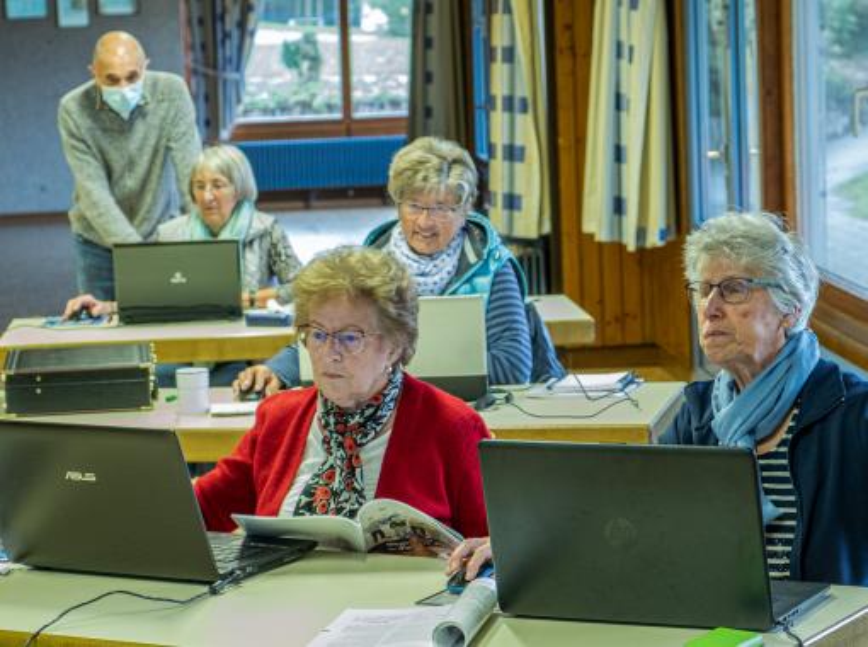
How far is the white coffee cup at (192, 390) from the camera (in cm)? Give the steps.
Endpoints: (192, 366), (192, 414)
Actual size: about 12.9 cm
Apparent size = 414 - 366 = 48 px
Focal length: about 2230 px
Depth = focal length * actual size / apparent size = 2230 * 12.9 / 48 = 599.3 cm
